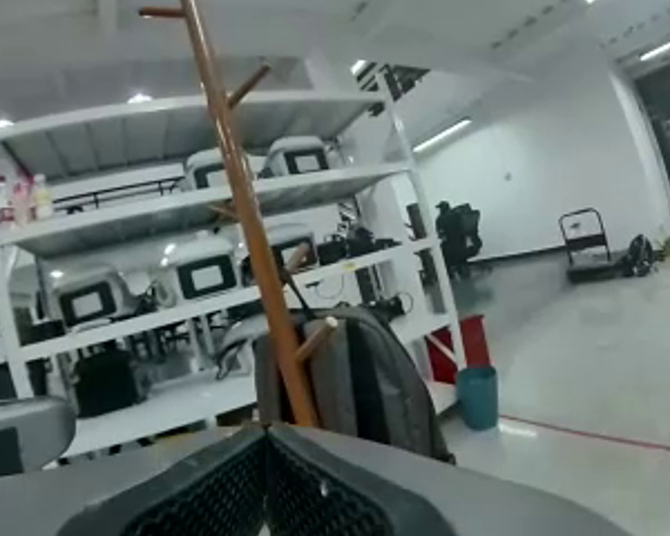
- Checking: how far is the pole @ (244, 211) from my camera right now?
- 17.5 inches
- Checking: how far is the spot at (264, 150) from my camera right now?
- 80.2 inches
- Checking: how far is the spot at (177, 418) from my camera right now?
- 42.0 inches
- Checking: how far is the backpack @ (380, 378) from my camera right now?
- 16.7 inches
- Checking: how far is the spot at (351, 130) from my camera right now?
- 85.8 inches
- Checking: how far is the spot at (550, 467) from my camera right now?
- 48.1 inches
